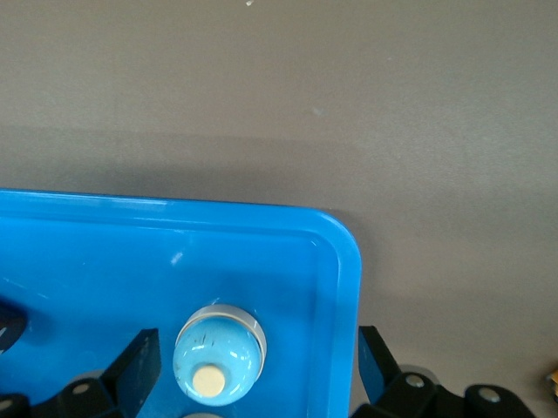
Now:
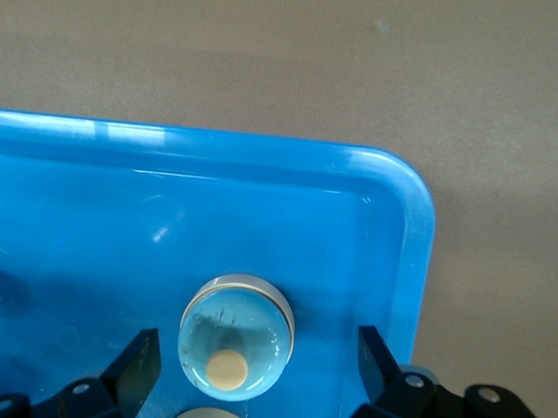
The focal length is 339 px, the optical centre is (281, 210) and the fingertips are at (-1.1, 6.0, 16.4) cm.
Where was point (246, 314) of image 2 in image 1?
[223, 338]
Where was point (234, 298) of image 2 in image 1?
[215, 325]
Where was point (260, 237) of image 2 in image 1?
[235, 274]
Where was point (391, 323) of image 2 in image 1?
[334, 339]
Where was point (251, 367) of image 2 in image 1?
[228, 378]
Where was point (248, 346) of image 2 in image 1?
[225, 362]
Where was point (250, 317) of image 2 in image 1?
[226, 340]
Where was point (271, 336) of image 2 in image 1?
[244, 354]
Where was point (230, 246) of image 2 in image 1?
[213, 282]
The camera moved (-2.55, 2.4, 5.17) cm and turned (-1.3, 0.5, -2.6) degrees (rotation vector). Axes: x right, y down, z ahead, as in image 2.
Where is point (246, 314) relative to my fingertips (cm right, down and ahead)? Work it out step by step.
Same point in image 1: (223, 338)
Lens distortion: small
With the camera's turn undone = (223, 338) rotated by (1.3, -0.5, 2.6) degrees = (215, 327)
Parallax in x = 215 - 246 = -31 px
Pixels from centre = 215 - 281 = -66 px
Depth = (focal length * move right - pixels from centre * move ahead) / parallax = (339 * (-2.55) - (-66) * 5.17) / (-31) = (-864.45 - (-341.22)) / (-31) = -523.23 / (-31) = 16.9 cm
Right of the camera = (x - centre x) * depth / focal length = (246 - 281) * 16.9 / 339 = -1.7 cm
Down from the camera = (y - centre y) * depth / focal length = (314 - 210) * 16.9 / 339 = 5.2 cm
Offset = (right, down, depth) - fingertips = (-1.7, 5.2, 16.9) - (-1.1, 6.0, 16.4) = (-0.6, -0.8, 0.5) cm
Between the fingers? maybe
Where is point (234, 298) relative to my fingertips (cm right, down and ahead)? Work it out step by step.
Same point in image 1: (215, 325)
Lens distortion: small
With the camera's turn undone = (215, 325) rotated by (1.3, -0.5, 2.6) degrees = (207, 314)
Parallax in x = 207 - 234 = -27 px
Pixels from centre = 207 - 281 = -74 px
Depth = (focal length * move right - pixels from centre * move ahead) / parallax = (339 * (-2.55) - (-74) * 5.17) / (-27) = (-864.45 - (-382.58)) / (-27) = -481.87 / (-27) = 17.8 cm
Right of the camera = (x - centre x) * depth / focal length = (234 - 281) * 17.8 / 339 = -2.5 cm
Down from the camera = (y - centre y) * depth / focal length = (298 - 210) * 17.8 / 339 = 4.6 cm
Offset = (right, down, depth) - fingertips = (-2.5, 4.6, 17.8) - (-1.1, 6.0, 16.4) = (-1.4, -1.4, 1.4) cm
Between the fingers? no
